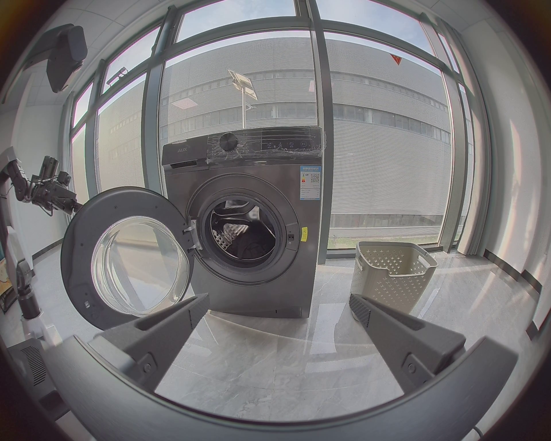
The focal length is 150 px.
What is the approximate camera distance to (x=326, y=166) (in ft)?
2.951

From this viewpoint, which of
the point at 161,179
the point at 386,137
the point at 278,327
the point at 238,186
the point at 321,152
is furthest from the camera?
the point at 161,179

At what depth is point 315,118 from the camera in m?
0.925

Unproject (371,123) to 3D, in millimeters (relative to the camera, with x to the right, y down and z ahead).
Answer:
(676, -685, 831)

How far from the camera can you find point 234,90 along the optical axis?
88.5 cm

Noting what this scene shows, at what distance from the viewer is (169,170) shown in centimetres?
47.1

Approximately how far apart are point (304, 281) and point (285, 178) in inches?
15.76

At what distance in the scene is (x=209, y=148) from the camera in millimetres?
434

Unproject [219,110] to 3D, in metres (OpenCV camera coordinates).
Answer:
(-0.435, -0.840, 0.940)

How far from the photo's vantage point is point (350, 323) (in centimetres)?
59.5

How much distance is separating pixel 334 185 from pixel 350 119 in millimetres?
481

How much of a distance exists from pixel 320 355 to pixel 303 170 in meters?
0.716

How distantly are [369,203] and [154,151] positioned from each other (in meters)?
1.861

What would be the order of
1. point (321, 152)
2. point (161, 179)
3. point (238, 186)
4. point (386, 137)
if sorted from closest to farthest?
point (321, 152) < point (238, 186) < point (386, 137) < point (161, 179)

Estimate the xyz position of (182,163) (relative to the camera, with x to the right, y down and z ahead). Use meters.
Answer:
(-0.330, -0.202, 0.456)

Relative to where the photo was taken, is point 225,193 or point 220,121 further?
point 220,121

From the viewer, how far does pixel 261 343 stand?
0.534 m

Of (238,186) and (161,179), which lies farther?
(161,179)

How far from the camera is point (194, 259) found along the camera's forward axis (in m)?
0.581

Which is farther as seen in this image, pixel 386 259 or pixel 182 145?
pixel 386 259

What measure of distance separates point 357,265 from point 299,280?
1.022 feet

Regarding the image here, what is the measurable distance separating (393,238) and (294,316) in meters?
1.125

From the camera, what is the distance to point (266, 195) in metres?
0.482
